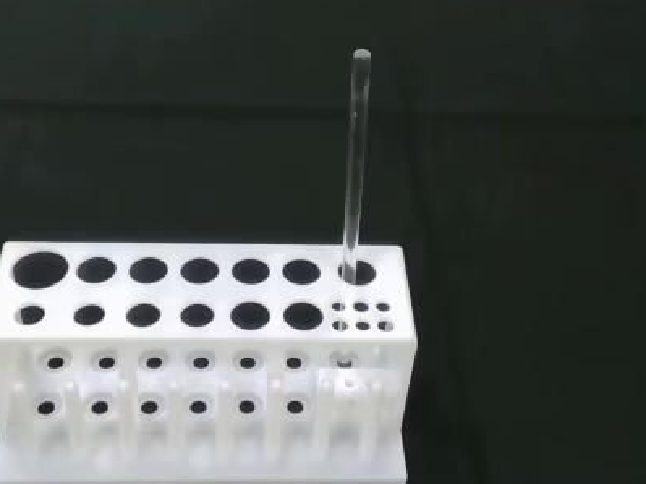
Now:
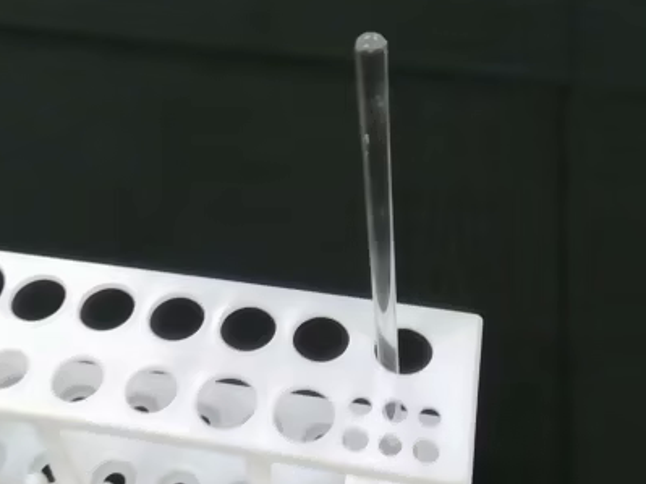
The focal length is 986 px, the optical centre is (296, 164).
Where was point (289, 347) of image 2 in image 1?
[281, 278]
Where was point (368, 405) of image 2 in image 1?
[342, 306]
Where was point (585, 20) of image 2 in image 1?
[412, 67]
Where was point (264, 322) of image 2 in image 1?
[259, 267]
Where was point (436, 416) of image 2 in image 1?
[387, 306]
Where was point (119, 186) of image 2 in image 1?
[91, 211]
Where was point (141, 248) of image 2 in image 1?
hidden
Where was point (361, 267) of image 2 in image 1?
hidden
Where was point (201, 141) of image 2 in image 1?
[148, 173]
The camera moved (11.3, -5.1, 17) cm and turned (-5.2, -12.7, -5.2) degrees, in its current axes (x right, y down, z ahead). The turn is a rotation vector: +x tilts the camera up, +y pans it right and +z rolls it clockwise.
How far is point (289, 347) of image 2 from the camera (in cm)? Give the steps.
Match in image 1: (281, 278)
Lens distortion: small
Without the rotation = (281, 278) rotated by (5.2, 12.7, 5.2) degrees = (495, 197)
Shift in x = 495 - 289 = 206 px
Pixels from centre = 495 - 296 = 199 px
Depth = (focal length · move right - pixels from centre · move ahead) / shift = (986 · 11.3 - 199 · 17) / 206 = (11141.8 - 3383) / 206 = 7758.8 / 206 = 37.7 cm
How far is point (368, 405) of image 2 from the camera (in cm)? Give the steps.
Match in image 1: (342, 306)
Lens distortion: small
Without the rotation = (342, 306) rotated by (5.2, 12.7, 5.2) degrees = (556, 232)
Shift in x = 556 - 368 = 188 px
Pixels from centre = 556 - 296 = 260 px
Depth = (focal length · move right - pixels from centre · move ahead) / shift = (986 · 11.3 - 260 · 17) / 188 = (11141.8 - 4420) / 188 = 6721.8 / 188 = 35.8 cm
